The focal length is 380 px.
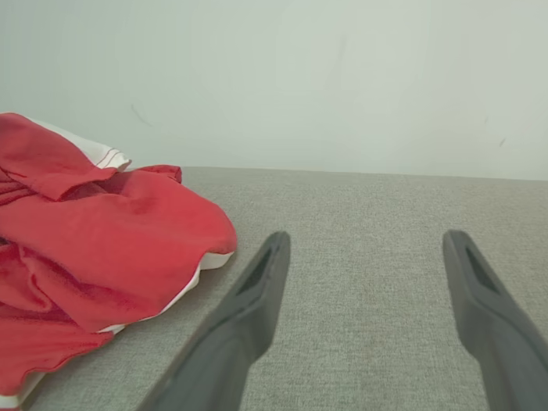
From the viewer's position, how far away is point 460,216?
340 millimetres

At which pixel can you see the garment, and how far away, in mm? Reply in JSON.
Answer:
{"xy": [18, 247], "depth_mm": 263}

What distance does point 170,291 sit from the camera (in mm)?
240

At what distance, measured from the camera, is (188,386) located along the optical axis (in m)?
0.066

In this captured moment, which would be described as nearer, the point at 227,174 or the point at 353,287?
the point at 353,287

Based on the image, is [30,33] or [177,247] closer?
[177,247]

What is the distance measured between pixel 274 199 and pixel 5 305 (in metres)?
0.228

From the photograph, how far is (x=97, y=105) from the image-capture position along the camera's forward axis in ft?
2.252

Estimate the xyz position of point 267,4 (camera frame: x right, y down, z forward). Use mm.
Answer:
(-6, -289, 568)

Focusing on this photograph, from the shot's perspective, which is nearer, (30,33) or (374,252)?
(374,252)

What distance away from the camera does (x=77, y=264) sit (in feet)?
0.784

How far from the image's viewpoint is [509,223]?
32.1cm

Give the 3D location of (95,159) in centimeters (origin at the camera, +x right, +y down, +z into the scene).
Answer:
(-13.0, -3.4, 31.5)

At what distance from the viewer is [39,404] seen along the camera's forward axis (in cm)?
22.6

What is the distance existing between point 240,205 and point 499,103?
1.479 feet

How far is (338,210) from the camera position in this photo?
36.6 centimetres

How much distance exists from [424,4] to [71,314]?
560 mm

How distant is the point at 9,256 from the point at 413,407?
25.9 centimetres
